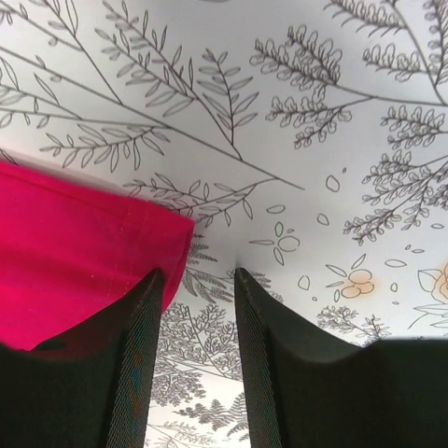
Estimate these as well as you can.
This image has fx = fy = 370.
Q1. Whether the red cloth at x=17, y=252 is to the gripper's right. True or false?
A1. False.

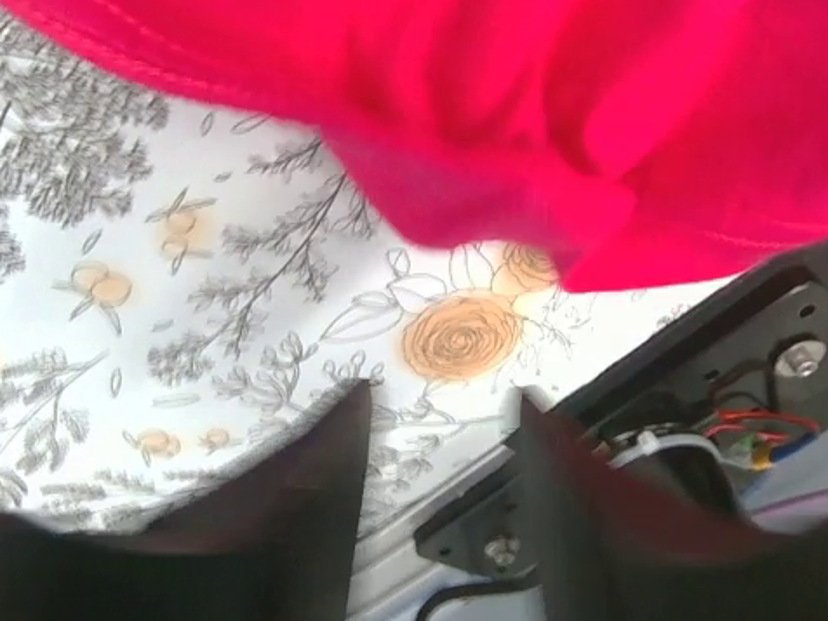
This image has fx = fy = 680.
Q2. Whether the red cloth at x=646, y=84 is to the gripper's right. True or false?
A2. True.

